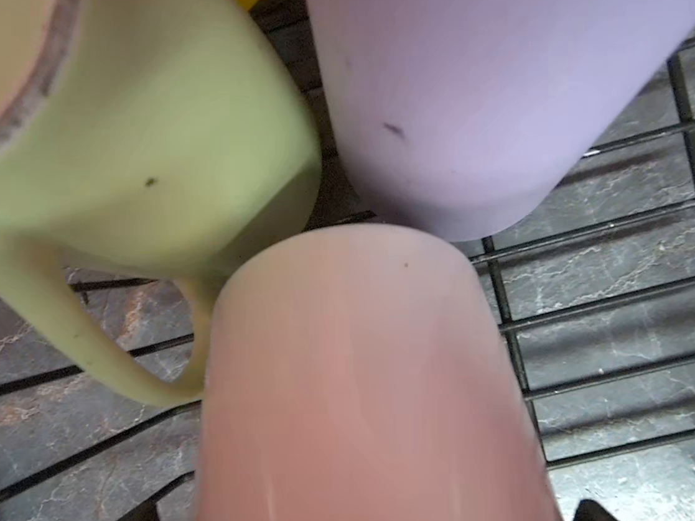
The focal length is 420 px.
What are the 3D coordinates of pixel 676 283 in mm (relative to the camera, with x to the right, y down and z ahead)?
(122, 8, 150)

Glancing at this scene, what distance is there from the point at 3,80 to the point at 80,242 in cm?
3.5

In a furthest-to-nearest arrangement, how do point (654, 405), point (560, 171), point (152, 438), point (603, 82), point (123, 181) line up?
point (152, 438) → point (654, 405) → point (560, 171) → point (123, 181) → point (603, 82)

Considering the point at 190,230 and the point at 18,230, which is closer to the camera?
the point at 18,230

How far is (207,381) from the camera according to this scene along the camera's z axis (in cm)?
9.7

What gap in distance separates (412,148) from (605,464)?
0.16 m

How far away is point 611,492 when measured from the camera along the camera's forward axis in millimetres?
166

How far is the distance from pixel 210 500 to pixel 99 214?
2.21 inches

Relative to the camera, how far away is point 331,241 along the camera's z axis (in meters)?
0.10

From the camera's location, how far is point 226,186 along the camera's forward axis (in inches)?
4.20

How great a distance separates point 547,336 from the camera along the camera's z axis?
17.1 cm

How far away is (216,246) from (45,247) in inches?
1.62

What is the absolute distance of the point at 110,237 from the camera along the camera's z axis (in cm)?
9.3

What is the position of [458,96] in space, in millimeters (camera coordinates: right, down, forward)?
(17, -24, 66)

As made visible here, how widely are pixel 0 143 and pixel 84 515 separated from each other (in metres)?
0.19

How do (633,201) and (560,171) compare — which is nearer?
(560,171)

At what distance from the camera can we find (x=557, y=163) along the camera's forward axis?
96 mm

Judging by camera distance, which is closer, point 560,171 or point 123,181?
point 123,181

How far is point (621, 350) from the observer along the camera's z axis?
0.17 metres

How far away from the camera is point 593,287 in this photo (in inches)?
6.70

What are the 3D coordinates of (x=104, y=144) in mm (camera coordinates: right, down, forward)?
(-42, -18, 75)

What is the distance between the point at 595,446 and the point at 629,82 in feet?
0.51

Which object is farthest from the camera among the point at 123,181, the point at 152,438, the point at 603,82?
the point at 152,438
